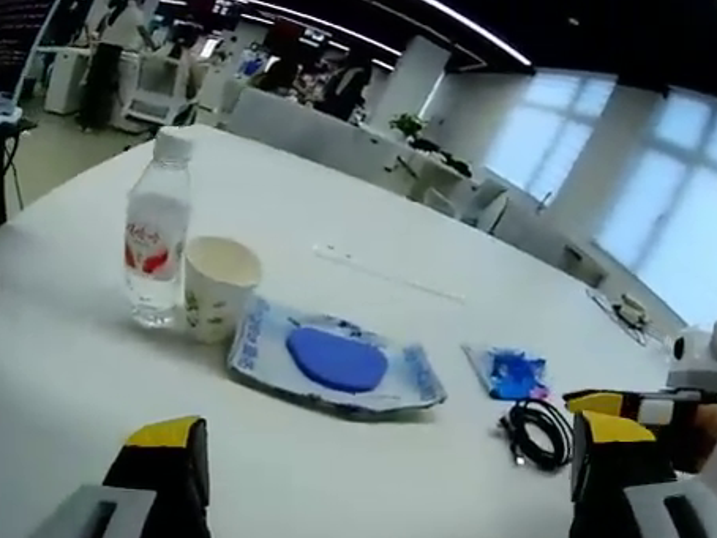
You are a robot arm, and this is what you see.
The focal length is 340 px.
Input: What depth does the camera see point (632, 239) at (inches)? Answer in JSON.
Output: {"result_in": 78.0}
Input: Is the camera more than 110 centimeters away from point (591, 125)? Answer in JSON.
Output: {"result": true}
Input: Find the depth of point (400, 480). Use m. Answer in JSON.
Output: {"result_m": 0.241}
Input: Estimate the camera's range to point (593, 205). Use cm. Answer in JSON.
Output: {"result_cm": 243.8}
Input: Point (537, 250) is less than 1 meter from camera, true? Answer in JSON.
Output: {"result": false}
